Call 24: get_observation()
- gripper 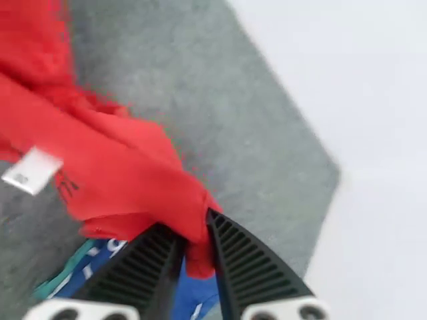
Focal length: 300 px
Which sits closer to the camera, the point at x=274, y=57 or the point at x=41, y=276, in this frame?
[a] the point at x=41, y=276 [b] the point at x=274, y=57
a
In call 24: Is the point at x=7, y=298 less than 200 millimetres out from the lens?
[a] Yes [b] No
b
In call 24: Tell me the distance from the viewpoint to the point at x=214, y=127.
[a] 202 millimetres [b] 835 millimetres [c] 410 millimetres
c
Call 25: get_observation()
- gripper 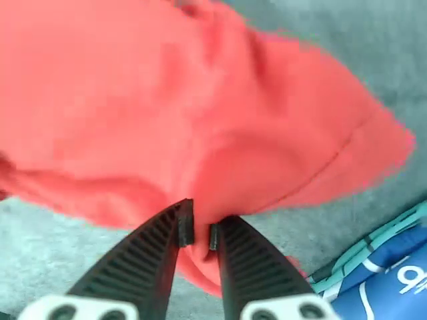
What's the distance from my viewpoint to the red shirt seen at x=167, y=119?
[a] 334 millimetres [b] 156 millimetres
b
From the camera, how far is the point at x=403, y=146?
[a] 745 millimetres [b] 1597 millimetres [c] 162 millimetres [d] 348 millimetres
c
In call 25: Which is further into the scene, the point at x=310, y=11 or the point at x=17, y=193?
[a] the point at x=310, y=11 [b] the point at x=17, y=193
b
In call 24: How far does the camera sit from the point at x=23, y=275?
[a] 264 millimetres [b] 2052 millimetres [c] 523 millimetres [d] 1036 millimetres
a
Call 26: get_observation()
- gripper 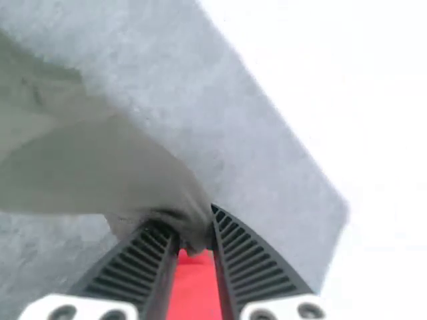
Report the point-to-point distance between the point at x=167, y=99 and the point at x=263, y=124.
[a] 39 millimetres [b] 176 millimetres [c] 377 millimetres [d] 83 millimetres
b
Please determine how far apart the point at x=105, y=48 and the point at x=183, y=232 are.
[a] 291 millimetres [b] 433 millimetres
a
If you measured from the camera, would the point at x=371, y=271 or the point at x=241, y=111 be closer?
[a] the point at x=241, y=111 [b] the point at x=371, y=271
a
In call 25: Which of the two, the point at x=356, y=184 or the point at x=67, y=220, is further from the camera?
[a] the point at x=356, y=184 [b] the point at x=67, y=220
b
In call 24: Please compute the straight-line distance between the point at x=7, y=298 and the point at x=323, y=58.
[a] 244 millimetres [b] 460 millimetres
b
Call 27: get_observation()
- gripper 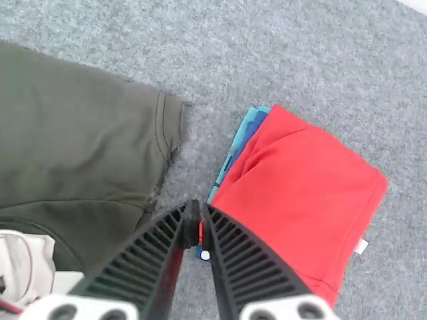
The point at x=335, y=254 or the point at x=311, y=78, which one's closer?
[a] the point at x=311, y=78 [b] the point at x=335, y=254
b
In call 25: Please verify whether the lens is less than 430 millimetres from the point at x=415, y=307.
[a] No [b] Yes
b
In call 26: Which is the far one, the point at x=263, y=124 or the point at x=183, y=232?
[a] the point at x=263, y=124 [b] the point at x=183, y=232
a
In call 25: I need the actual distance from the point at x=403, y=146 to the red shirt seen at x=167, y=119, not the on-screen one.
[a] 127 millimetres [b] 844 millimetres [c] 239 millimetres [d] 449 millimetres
a
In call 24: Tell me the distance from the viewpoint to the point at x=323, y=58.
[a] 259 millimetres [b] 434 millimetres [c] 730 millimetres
b
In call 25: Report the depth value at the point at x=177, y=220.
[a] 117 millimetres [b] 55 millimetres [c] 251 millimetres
a
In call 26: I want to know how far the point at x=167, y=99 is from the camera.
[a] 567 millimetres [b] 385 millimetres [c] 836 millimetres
b
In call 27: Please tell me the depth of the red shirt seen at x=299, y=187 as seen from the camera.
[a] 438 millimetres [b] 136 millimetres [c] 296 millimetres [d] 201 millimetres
c
